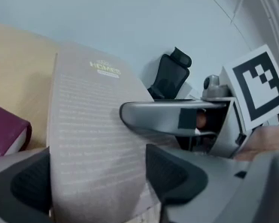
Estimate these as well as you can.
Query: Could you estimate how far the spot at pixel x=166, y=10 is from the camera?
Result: 44.3 inches
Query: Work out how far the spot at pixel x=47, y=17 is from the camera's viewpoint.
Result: 30.0 inches
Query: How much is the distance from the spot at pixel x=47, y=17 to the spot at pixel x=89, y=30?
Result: 23.2 inches
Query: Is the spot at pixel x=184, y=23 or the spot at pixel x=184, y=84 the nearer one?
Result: the spot at pixel x=184, y=23
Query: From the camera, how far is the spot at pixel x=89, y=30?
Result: 40.5 inches
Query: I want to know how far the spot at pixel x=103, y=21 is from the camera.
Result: 40.1 inches
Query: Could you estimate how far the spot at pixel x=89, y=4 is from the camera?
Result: 33.4 inches
